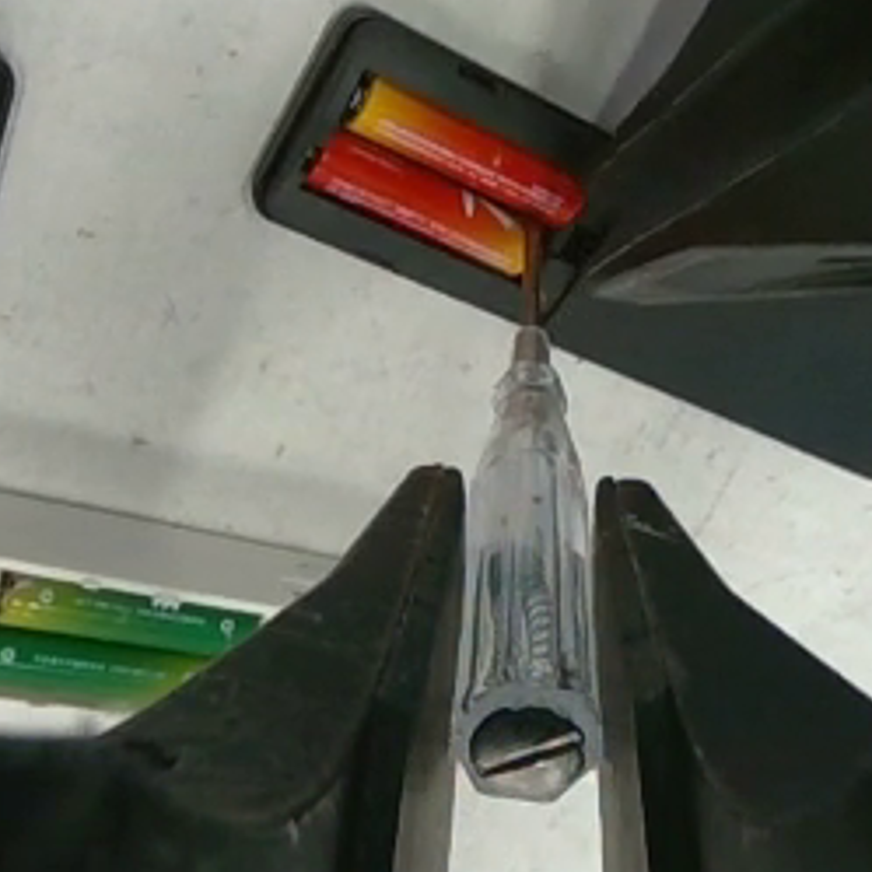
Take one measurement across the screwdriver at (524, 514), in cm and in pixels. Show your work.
Actual span ≈ 1.2 cm
Opposite edges: (467, 514), (586, 514)
Apparent span = 586 - 467 = 119 px
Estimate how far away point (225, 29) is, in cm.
21.2
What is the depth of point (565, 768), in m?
0.113
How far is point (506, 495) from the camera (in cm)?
13.7
